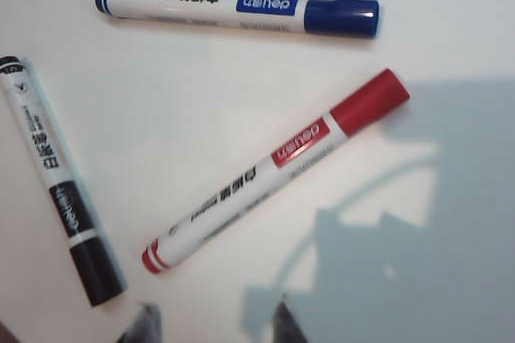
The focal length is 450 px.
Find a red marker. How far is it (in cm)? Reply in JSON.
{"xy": [383, 93], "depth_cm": 18.8}
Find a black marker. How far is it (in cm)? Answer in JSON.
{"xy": [95, 267], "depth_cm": 22.6}
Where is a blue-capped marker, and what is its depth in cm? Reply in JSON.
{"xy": [350, 17], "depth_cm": 19.4}
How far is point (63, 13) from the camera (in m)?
0.258
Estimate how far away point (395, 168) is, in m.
0.198
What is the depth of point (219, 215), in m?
0.209
